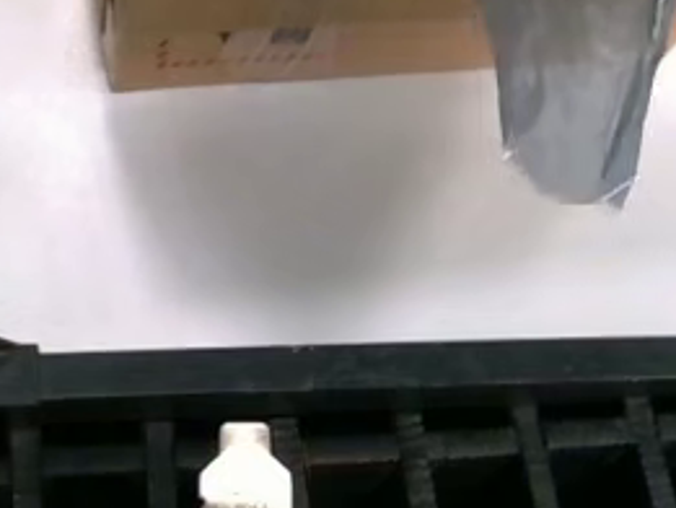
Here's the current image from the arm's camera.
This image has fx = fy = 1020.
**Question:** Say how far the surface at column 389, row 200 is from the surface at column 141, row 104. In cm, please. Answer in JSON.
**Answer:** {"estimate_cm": 13.0}

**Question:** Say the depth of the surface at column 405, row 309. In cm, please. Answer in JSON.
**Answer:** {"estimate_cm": 48.0}

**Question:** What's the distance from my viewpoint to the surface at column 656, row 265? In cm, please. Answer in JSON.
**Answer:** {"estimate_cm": 52.2}

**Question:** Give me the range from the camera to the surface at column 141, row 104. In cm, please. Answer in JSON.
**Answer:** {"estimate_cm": 49.3}

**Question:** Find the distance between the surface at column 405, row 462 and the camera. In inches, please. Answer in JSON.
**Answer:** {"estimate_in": 11.8}

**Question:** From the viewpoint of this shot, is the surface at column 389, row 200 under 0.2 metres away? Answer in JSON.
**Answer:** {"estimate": false}

